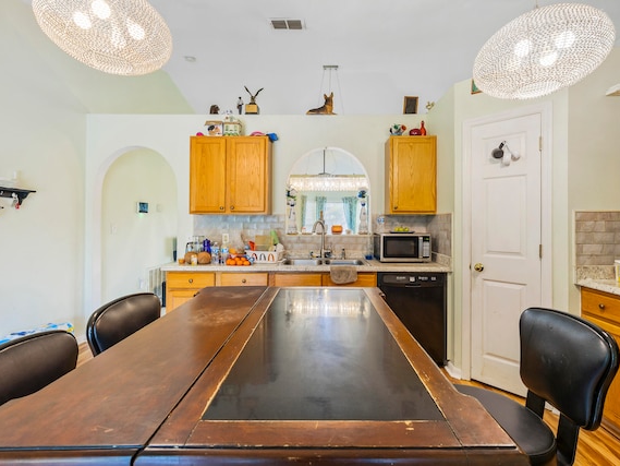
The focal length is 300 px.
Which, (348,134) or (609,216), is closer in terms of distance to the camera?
(609,216)

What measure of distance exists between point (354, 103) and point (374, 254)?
2615 millimetres

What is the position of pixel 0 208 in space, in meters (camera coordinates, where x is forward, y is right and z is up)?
(2.63, -2.72, 0.21)

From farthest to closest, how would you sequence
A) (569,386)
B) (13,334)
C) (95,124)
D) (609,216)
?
(95,124)
(13,334)
(609,216)
(569,386)

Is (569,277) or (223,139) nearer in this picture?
(569,277)

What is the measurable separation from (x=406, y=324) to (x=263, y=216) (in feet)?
6.51

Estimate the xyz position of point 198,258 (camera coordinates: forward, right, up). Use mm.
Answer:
(3105, -1153, -261)

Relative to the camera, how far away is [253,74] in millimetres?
4116

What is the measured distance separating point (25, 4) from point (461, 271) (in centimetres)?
476

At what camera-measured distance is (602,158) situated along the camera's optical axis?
225 centimetres

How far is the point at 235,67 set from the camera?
3.96 metres

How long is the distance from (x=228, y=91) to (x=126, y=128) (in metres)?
1.69

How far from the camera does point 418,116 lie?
11.5 ft

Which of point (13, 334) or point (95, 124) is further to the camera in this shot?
point (95, 124)

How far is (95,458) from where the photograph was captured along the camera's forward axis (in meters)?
0.54

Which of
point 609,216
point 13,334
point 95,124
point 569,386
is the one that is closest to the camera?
point 569,386

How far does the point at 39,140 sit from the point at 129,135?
82 centimetres

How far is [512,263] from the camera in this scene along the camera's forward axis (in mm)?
2519

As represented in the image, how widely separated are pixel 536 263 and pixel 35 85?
4.79 m

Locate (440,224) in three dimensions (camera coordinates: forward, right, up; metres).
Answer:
(3.16, 1.38, 0.09)

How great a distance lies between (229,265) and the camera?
3.10 meters

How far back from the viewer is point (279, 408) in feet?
2.24

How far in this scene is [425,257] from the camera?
316 centimetres
